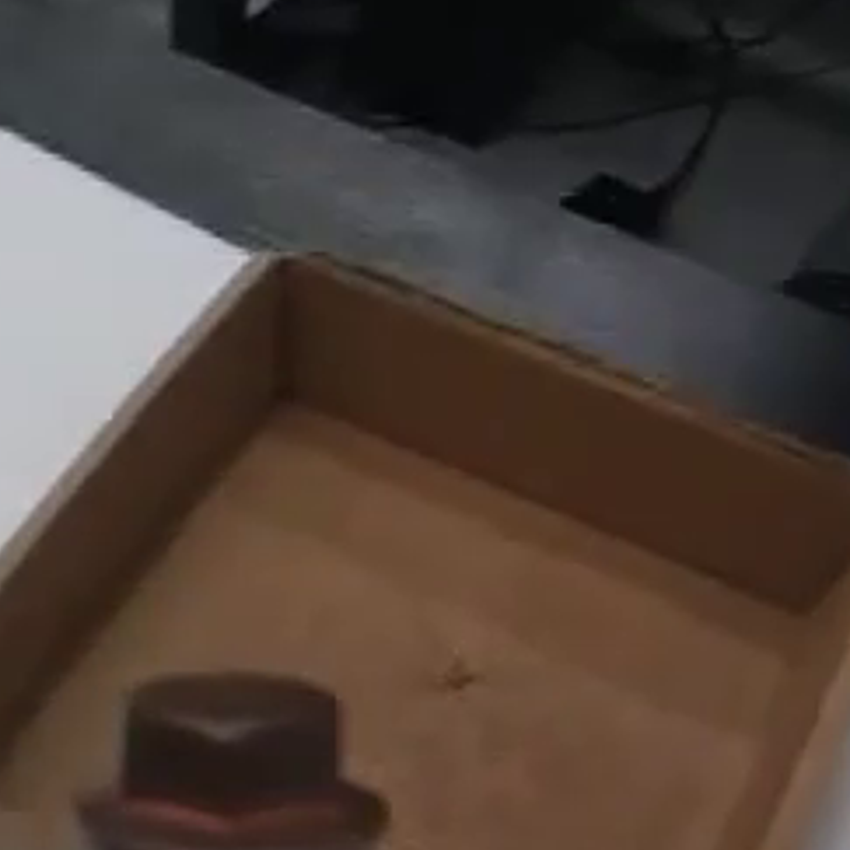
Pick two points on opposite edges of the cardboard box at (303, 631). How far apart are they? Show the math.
Physical size ≈ 16.3 cm
Endpoints: (32, 515), (803, 846)
Size in pixels = √((803 − 32)² + (846 − 515)²) = 839 px
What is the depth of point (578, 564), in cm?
40.4
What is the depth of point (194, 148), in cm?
49.2
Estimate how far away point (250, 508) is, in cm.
40.9
